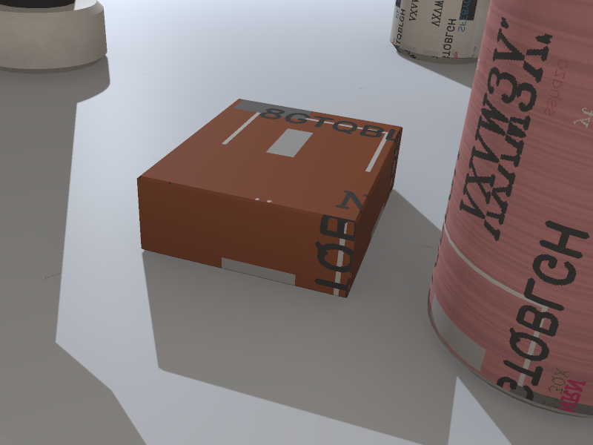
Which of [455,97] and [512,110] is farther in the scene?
[455,97]

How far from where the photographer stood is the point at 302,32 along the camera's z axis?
1.680 feet

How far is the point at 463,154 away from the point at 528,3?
0.043 meters

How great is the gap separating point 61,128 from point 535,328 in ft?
0.791

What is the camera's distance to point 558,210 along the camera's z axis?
13.9 centimetres

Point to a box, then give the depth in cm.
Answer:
(273, 194), 20.0 cm

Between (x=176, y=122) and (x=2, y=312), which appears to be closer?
(x=2, y=312)

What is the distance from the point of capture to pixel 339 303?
0.200m

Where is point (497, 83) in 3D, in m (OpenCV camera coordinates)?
(0.046, -0.032, 0.145)

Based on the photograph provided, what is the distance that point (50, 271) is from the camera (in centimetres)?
20.5

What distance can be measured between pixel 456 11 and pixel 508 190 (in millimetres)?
323

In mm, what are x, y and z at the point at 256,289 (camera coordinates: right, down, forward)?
(-13, 22, 204)

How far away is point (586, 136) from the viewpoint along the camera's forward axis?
12.9cm

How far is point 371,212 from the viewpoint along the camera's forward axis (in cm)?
21.8

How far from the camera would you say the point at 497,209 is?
0.151 metres

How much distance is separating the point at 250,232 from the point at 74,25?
23.7 cm

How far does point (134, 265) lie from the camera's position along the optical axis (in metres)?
0.211

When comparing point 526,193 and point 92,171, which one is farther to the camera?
point 92,171
